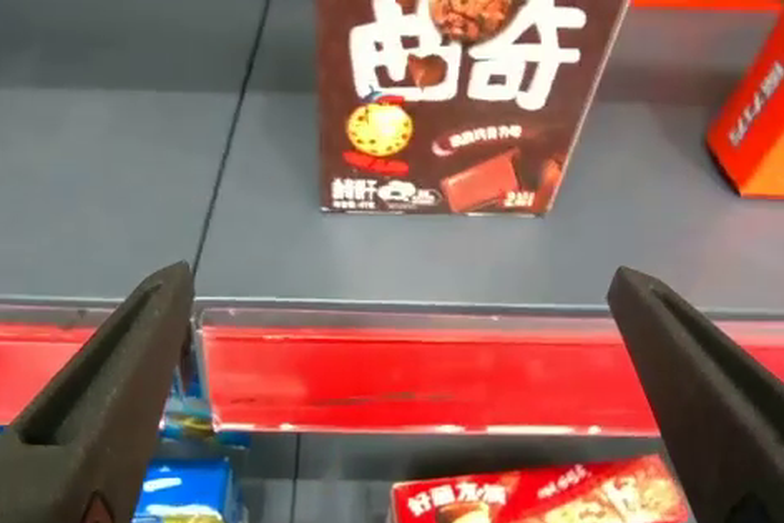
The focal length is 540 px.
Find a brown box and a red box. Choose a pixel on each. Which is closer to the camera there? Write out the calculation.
Brown box: pixel (460, 100), depth ~ 18.2 cm
Red box: pixel (535, 515), depth ~ 43.0 cm
Compare the depths: 18.2 < 43.0
Answer: brown box
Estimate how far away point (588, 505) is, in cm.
43.4
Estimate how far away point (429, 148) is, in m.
0.197
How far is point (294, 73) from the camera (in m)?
0.278
